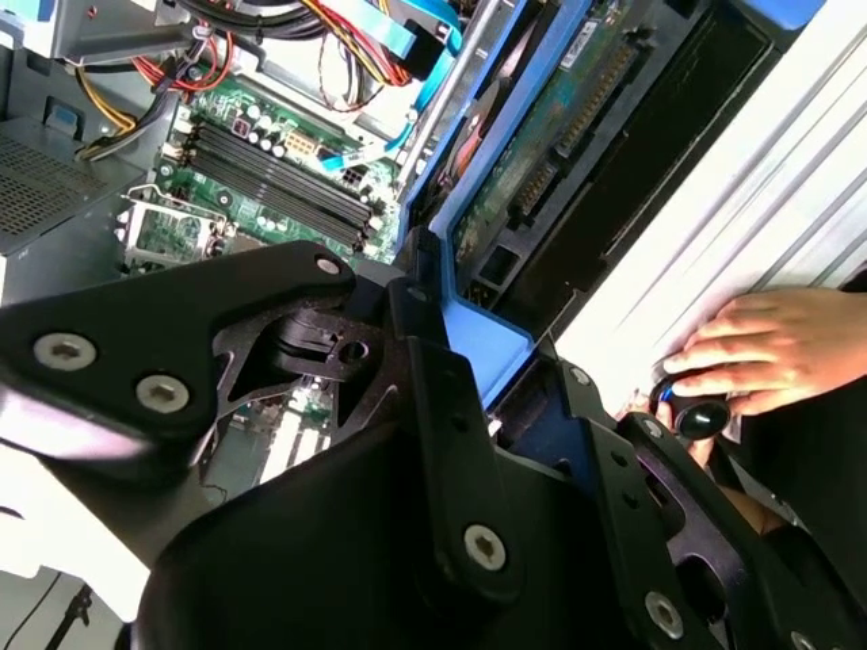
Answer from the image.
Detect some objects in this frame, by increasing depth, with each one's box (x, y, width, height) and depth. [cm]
1. blue plastic bracket: [401, 0, 190, 406]; 13.0 cm
2. green circuit board: [137, 77, 263, 187]; 36.0 cm
3. green motherboard: [127, 77, 271, 367]; 38.7 cm

